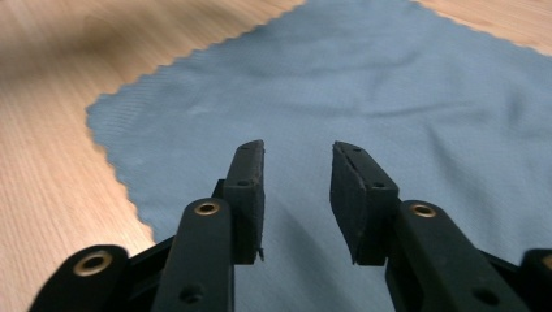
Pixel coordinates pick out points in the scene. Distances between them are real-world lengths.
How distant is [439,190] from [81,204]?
0.179 metres

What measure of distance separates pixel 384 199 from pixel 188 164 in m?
0.110

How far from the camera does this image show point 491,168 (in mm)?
144

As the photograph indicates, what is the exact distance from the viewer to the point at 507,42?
198 millimetres

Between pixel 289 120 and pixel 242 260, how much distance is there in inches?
4.07

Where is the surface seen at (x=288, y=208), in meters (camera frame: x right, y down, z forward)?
(0.007, 0.025, 0.136)

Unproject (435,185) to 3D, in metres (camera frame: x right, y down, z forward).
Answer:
(0.080, 0.014, 0.140)

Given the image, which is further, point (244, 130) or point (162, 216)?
point (244, 130)

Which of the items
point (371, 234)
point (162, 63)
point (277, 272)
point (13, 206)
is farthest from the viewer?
point (162, 63)

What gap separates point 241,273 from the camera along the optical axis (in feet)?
0.398

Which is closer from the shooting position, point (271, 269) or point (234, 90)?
point (271, 269)

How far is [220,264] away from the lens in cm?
5.3

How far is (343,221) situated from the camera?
0.290 feet

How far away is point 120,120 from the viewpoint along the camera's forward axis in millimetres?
171

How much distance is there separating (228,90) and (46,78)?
0.430 ft

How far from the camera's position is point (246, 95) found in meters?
0.180

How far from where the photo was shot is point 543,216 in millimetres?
129
